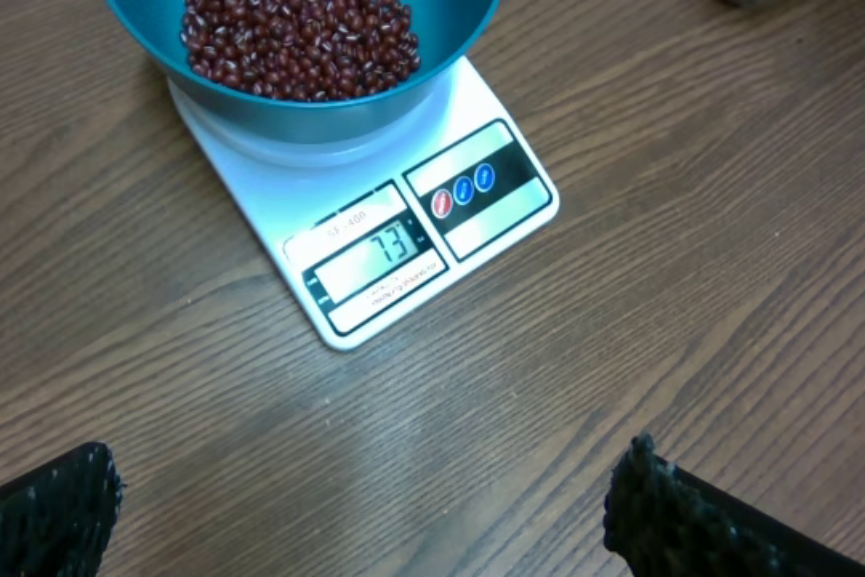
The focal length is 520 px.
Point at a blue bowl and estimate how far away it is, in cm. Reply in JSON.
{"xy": [447, 23], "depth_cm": 25.2}
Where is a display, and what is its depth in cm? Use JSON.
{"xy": [388, 249], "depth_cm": 26.6}
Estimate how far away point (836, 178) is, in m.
0.327
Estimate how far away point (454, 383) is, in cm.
27.2
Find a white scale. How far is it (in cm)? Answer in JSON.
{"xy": [383, 210], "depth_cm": 26.8}
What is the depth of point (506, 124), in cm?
28.6
